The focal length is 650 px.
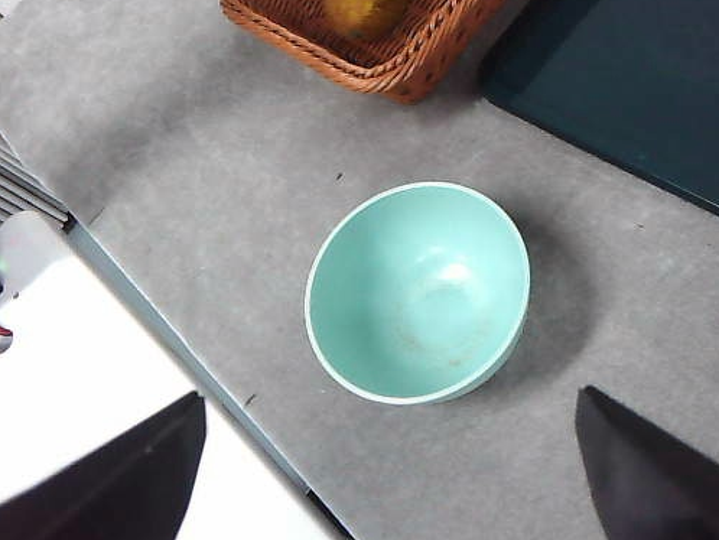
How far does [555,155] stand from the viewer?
385 mm

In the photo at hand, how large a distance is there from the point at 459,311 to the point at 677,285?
0.375 feet

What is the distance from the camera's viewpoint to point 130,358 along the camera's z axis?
45.1 cm

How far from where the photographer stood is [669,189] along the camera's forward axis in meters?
0.35

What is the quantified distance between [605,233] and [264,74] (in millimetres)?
295

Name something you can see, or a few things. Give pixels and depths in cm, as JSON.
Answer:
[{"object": "dark tray", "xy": [683, 83], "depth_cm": 36.5}, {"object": "mint-green bowl", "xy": [419, 290], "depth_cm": 37.9}, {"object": "desk", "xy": [194, 169], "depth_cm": 50.1}]

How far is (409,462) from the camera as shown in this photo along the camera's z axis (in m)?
0.35

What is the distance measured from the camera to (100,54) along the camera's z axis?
608 millimetres

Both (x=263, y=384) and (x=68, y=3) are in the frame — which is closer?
(x=263, y=384)

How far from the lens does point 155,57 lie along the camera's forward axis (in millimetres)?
576

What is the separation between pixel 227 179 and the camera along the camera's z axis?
484 mm

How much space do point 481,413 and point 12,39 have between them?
0.62 m

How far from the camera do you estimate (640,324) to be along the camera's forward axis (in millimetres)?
329

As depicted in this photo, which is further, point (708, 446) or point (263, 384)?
point (263, 384)

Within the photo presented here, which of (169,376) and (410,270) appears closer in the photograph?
(410,270)

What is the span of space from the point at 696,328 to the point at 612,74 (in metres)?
0.16

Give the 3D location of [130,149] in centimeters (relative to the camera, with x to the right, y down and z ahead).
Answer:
(-18.6, -9.9, 54.0)

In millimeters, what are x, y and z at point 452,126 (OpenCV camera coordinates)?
(61, -95, 423)
